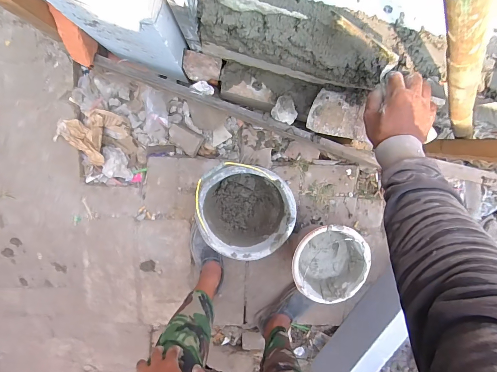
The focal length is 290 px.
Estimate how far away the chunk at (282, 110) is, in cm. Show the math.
Opposite edges: (290, 96), (276, 120)
True span ≈ 7.5 cm
Apparent span = √((290 − 276)² + (120 − 96)²) = 28 px
Distance from the camera = focal length × true span ÷ apparent span = 290 × 7.5 ÷ 28 = 77.7 cm
